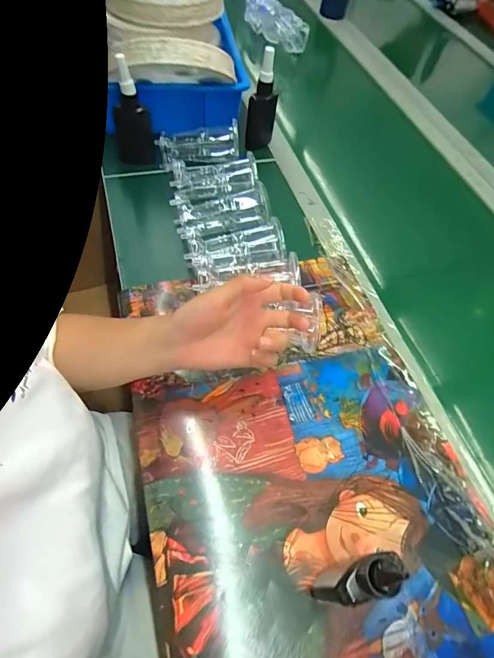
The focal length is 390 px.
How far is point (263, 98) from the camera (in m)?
0.620
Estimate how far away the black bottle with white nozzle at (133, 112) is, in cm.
60.6
